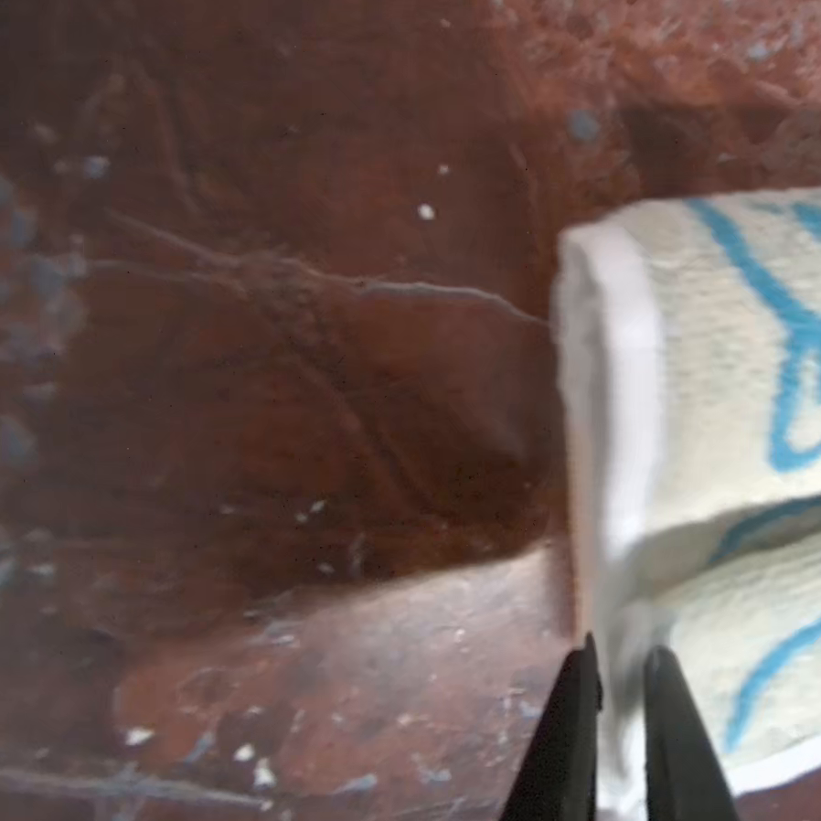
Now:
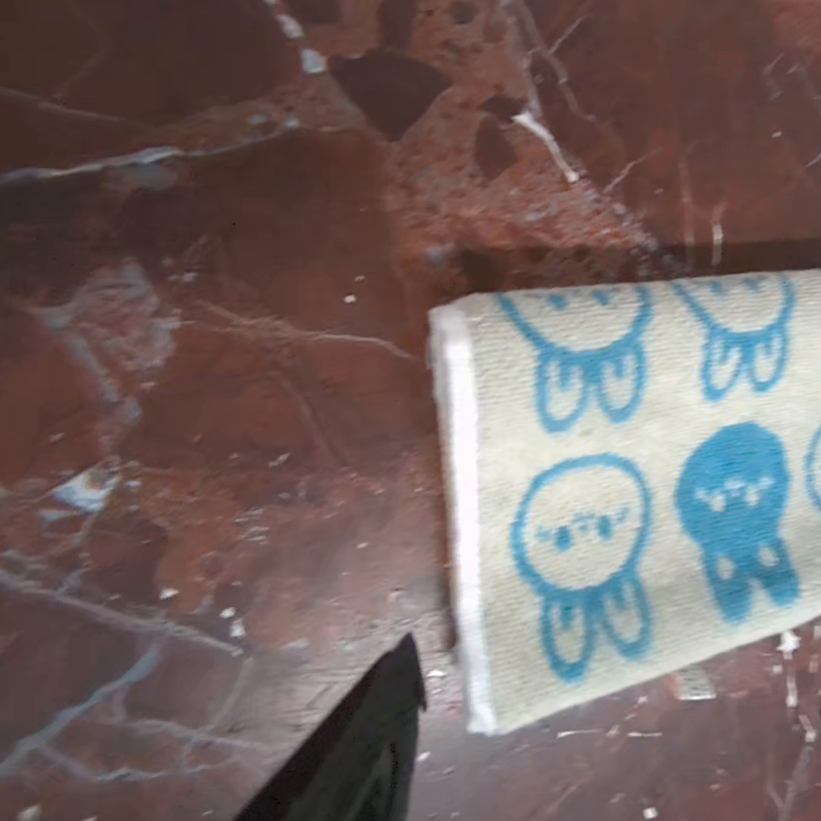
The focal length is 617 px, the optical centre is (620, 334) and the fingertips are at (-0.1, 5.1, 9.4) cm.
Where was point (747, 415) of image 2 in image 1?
out of view
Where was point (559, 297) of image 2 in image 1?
[815, 212]
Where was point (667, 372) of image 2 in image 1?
out of view
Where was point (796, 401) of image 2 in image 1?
out of view
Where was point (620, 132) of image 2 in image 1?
out of view
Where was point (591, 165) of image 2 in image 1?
out of view
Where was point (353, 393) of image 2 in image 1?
[437, 389]
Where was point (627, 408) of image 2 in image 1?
out of view
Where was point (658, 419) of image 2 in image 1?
out of view
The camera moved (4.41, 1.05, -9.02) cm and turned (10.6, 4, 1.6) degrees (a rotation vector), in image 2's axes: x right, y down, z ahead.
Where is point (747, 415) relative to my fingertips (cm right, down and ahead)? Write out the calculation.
Match in image 1: out of view, so can't triangulate
Depth: about 23.1 cm
Right of the camera = (x - centre x) * depth / focal length = (747 - 620) * 23.1 / 617 = 4.8 cm
Down from the camera = (y - centre y) * depth / focal length = (415 - 334) * 23.1 / 617 = 3.0 cm
Offset = (right, down, depth) - fingertips = (4.8, 3.0, 23.1) - (-0.1, 5.1, 9.4) = (4.9, -2.1, 13.7) cm
Between the fingers? no
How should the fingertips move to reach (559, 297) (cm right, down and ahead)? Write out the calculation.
Match in image 1: (815, 212)
Lens distortion: small
Corrected for the turn = (815, 212) rotated by (-10.6, -4, -1.6) degrees = (763, 324)
Parallax in x = 763 - 559 = 204 px
Pixels from centre = 763 - 620 = 143 px
Depth = (focal length * move right - pixels from centre * move ahead) / parallax = (617 * 4.41 - 143 * (-9.02)) / 204 = (2720.97 - (-1289.86)) / 204 = 4010.83 / 204 = 19.7 cm
Right of the camera = (x - centre x) * depth / focal length = (559 - 620) * 19.7 / 617 = -1.9 cm
Down from the camera = (y - centre y) * depth / focal length = (297 - 334) * 19.7 / 617 = -1.2 cm
Offset = (right, down, depth) - fingertips = (-1.9, -1.2, 19.7) - (-0.1, 5.1, 9.4) = (-1.8, -6.3, 10.3) cm
Between the fingers? no
